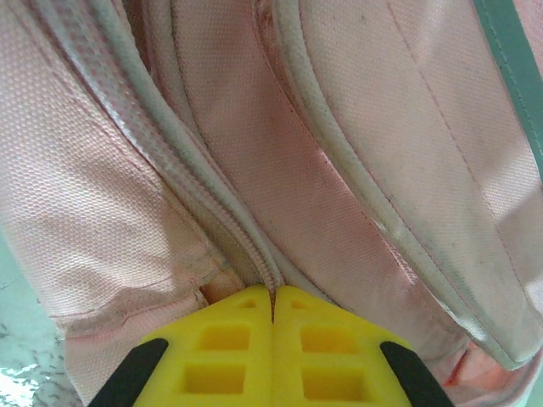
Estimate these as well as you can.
(1) At what distance from the camera does pixel <239, 59> appear?
a) 8 cm
b) 5 cm
Solution: a)
(2) Which has more distance from the camera: pixel <65, 119> or pixel <306, 195>?
a) pixel <306, 195>
b) pixel <65, 119>
Solution: a)
(3) How far is it from pixel <239, 59> over to pixel <179, 114>? Round it.
Solution: 2 cm
(4) What depth would a depth sensor at the camera report for pixel <179, 114>?
a) 5 cm
b) 8 cm
Solution: b)
